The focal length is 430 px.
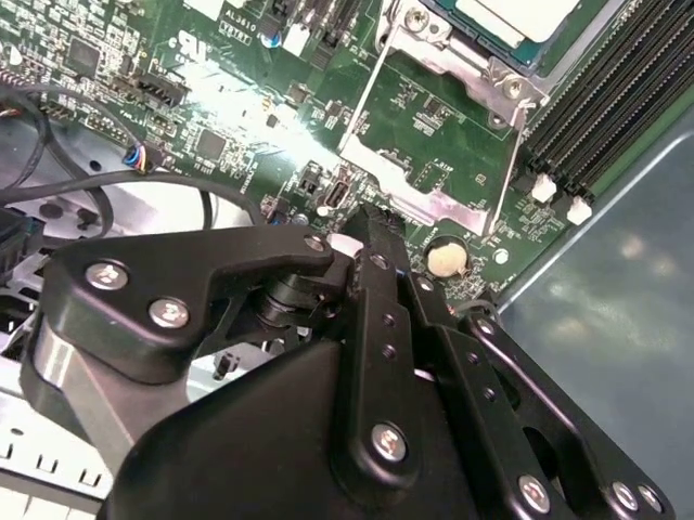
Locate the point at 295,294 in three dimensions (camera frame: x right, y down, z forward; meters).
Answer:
(-0.012, 0.009, 0.107)

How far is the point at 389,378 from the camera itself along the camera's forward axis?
0.248 feet

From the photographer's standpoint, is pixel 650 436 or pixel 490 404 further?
pixel 650 436

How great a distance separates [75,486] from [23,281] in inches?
3.85

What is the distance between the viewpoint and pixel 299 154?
191 mm

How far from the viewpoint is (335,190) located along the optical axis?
7.33 inches

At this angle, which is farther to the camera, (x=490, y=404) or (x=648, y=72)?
(x=648, y=72)

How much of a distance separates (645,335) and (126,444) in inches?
10.14

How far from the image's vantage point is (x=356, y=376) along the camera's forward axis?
7.2 cm

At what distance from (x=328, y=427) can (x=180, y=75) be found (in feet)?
0.526

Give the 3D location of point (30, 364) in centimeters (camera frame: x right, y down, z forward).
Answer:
(-5.4, 1.8, 7.4)

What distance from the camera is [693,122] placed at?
170 mm

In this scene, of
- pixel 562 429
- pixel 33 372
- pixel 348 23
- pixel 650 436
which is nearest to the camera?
pixel 33 372

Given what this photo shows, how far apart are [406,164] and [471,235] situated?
0.050m

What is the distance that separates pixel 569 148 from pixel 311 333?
0.461 feet

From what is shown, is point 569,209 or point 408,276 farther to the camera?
point 569,209

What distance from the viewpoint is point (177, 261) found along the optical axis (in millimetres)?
81

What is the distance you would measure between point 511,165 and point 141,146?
156 millimetres

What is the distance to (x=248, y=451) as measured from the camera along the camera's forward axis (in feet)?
0.191

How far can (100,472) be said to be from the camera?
189 mm

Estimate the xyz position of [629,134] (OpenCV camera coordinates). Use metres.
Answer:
(0.119, -0.051, 0.178)

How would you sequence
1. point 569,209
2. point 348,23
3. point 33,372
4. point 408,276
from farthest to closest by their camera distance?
point 569,209
point 348,23
point 408,276
point 33,372

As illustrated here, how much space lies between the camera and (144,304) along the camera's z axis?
0.222 feet
